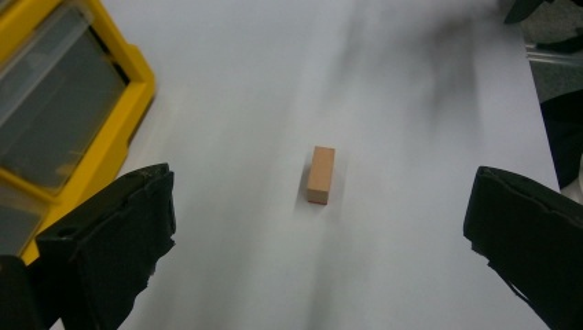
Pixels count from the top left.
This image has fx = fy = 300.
open gripper how much for the block near 321,175, in centimeters? Return JSON. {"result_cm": 1.8}
Tell me the distance between the camera and the block near 321,175. Measure in centimeters. Return JSON. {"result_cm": 20.7}
If you measured the block near 321,175 with a tape, what would you get along its longest side, in centimeters? Return JSON. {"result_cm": 4.0}
